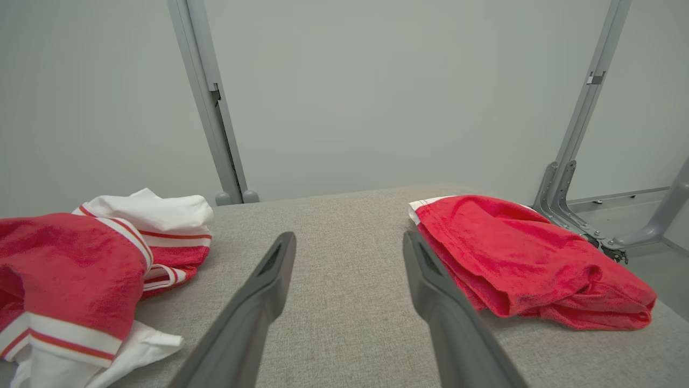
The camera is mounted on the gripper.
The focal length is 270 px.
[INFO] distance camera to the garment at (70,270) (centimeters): 16.4
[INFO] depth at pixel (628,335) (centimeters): 18.2
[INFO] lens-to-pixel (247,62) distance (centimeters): 56.0
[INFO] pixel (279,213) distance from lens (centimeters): 36.5
